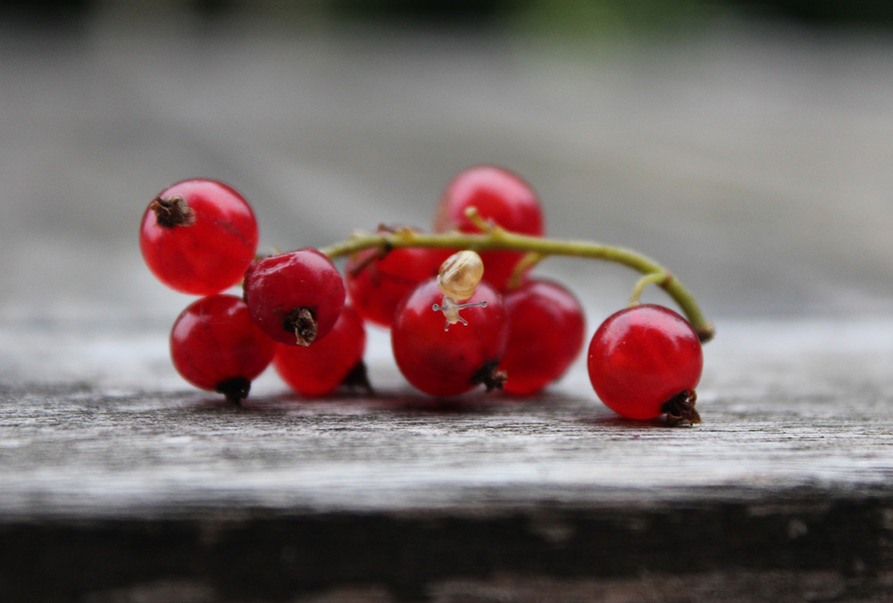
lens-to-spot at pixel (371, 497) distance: 3.3 in
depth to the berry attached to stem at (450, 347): 4.2 in
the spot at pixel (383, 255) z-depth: 4.5 in
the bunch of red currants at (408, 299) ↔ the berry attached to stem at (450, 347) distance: 0.2 in
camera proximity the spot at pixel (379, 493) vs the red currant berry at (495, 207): The spot at pixel (379, 493)
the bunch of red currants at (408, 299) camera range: 4.3 in
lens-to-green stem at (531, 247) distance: 4.6 in
